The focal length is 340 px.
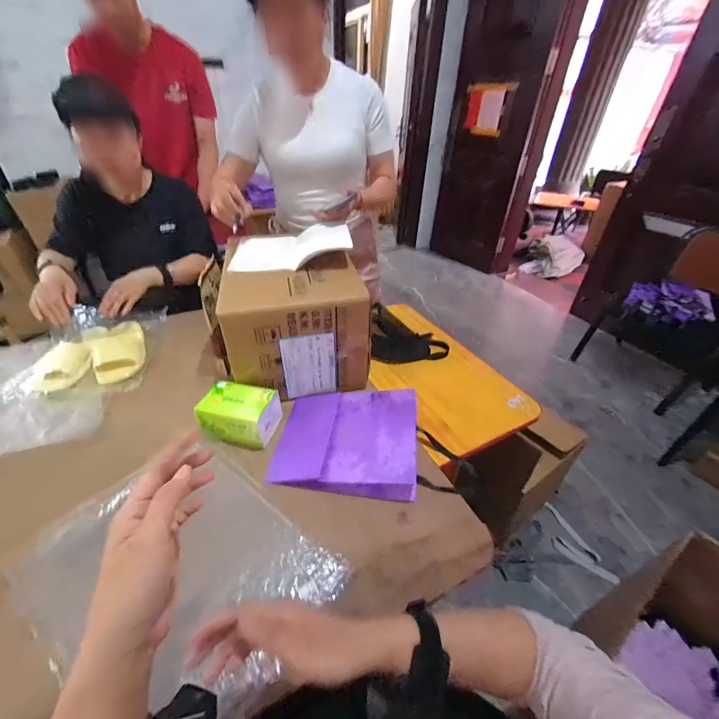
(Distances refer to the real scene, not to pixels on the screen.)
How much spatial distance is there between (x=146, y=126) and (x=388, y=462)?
1429mm

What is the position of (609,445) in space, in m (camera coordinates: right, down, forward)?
(0.982, 0.338, 1.337)

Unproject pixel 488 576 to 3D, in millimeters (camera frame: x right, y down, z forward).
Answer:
(392, 658, 1034)

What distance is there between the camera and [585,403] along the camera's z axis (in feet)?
4.755

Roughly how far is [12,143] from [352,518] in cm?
247.2

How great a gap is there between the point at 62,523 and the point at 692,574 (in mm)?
1122

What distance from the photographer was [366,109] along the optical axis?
867 mm

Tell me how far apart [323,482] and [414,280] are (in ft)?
7.449

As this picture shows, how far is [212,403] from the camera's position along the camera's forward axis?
628 millimetres

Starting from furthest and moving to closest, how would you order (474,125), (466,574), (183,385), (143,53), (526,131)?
(474,125) > (526,131) > (143,53) > (183,385) > (466,574)

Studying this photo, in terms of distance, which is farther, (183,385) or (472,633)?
(183,385)

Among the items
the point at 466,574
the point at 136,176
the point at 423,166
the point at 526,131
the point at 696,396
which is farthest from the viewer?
the point at 423,166

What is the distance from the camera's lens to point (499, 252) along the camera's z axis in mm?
2436

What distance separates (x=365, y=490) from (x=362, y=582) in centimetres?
13.6

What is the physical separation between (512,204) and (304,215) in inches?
70.50

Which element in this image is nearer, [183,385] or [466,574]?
[466,574]

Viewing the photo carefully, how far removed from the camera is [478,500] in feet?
2.112

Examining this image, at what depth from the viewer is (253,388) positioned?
0.657m

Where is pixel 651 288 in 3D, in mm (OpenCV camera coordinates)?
(1206, -295, 1407)

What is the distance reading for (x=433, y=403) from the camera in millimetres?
787

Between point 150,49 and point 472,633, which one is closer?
point 472,633

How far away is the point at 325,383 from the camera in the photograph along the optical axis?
742 mm

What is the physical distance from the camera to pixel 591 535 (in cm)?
116.3
